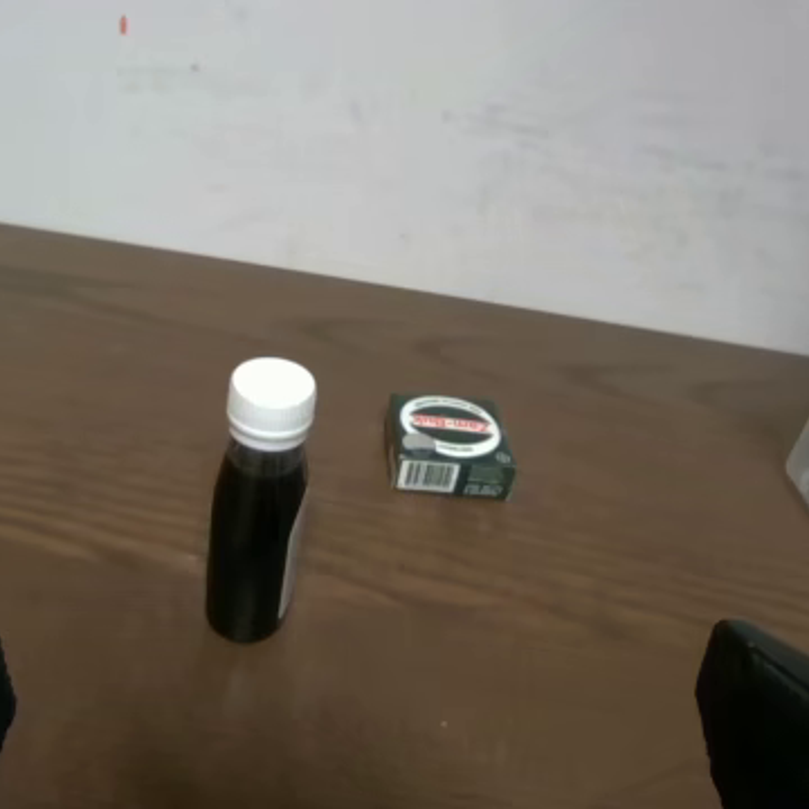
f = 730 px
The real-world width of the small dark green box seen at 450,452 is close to 7 cm.
